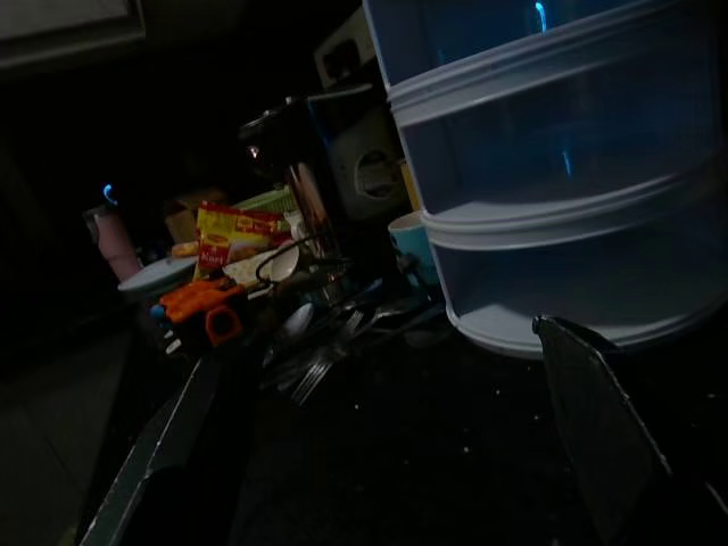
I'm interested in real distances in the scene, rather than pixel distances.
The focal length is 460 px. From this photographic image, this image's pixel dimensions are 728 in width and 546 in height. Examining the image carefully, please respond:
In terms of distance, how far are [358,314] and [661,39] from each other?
1.221 ft

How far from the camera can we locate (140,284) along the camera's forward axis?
3.129 ft

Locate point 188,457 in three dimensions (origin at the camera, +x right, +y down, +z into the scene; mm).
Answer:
(-25, 27, 66)

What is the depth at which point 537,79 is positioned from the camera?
0.29m

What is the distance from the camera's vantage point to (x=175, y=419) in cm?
7.3

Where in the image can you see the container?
[547, 171]

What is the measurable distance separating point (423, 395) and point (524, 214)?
0.17 meters

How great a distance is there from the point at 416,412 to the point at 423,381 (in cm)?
3.8

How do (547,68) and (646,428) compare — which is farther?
(547,68)

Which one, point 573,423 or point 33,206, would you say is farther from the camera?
point 33,206

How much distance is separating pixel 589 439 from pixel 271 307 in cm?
52.6

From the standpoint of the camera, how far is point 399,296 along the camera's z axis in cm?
54.7

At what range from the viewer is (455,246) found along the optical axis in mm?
394

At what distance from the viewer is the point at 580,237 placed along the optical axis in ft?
1.09

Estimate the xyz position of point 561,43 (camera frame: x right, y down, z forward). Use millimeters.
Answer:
(117, -133, 274)

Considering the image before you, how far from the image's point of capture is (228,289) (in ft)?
1.85

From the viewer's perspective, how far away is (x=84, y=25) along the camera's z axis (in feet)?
2.76

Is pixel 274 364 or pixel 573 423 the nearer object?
pixel 573 423
